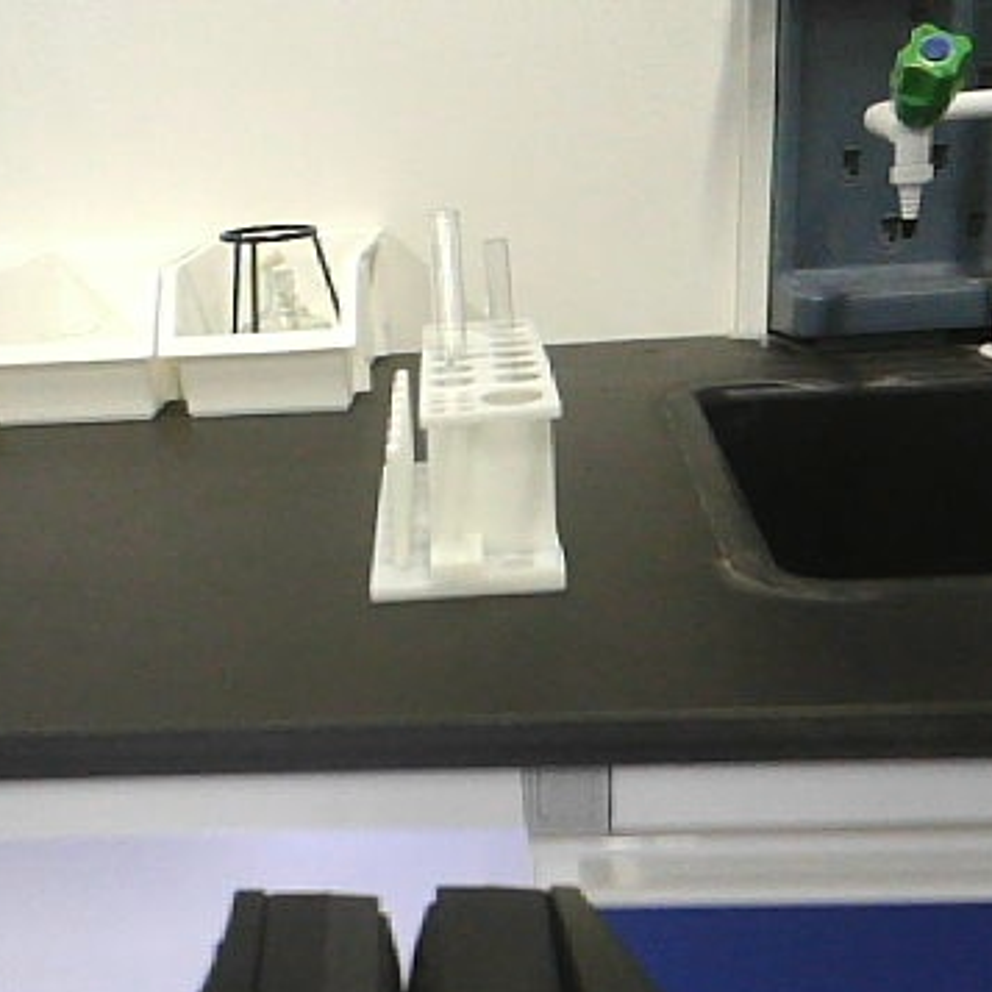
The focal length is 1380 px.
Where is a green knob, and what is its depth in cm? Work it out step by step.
Position in the image: (929, 76)
Opposite edges: (896, 68), (959, 89)
Apparent span = √((959 - 896)² + (89 - 68)²) = 66 px
Real span ≈ 3.9 cm
Distance from the camera = focal length × real span / apparent span = 1380 × 3.9 / 66 = 81.5 cm
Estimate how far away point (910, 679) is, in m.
0.57
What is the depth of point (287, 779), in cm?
58.5
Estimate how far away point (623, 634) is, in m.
0.63
